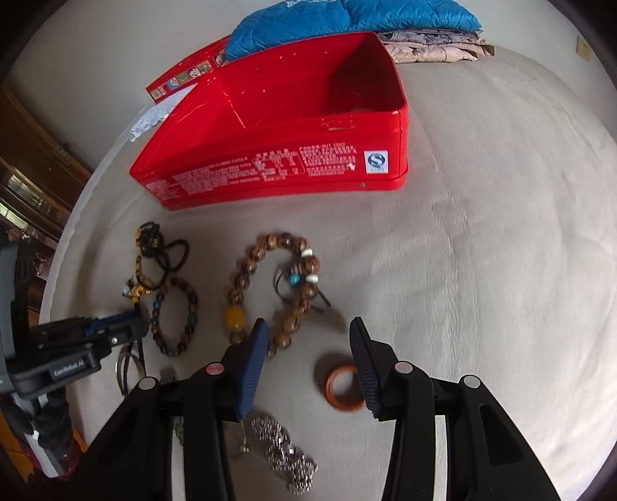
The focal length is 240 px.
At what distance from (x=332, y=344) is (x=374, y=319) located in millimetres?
28

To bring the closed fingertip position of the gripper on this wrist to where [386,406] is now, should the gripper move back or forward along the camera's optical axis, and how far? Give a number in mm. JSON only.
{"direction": "back", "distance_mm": 66}

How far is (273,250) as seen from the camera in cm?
16.8

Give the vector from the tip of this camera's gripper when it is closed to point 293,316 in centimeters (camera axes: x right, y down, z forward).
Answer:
(-1.0, -0.5, 0.8)

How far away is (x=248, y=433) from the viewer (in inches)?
4.77

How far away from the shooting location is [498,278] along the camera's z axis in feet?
0.381

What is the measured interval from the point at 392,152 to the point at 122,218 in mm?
354

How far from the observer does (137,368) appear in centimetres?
16.3

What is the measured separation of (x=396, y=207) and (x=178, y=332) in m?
0.191

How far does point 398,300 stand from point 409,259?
27 mm

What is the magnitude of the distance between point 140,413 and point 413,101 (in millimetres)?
319

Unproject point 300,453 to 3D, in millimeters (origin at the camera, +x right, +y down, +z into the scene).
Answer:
(-4, 116, 109)

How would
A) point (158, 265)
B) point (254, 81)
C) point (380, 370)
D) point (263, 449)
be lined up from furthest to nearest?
point (254, 81), point (158, 265), point (263, 449), point (380, 370)

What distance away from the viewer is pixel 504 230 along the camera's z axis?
12.5cm

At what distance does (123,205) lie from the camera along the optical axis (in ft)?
0.933

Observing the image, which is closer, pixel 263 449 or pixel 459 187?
pixel 263 449

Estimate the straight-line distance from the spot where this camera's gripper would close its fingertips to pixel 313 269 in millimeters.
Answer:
36

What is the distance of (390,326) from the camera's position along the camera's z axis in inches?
5.01

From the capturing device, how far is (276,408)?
12.5 centimetres

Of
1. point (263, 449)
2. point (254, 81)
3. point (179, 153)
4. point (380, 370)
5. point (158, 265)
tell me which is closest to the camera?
point (380, 370)

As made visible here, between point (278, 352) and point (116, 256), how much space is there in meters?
0.261

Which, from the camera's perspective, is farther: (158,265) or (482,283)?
(158,265)

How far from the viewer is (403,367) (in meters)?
0.076

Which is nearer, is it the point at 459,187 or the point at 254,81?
the point at 459,187

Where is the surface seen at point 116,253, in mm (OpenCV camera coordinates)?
(-253, -12, 238)

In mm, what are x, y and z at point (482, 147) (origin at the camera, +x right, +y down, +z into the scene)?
(160, -106, 155)

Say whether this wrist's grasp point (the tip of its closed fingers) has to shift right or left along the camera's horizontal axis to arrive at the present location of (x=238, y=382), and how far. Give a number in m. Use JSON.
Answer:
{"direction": "left", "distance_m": 0.025}
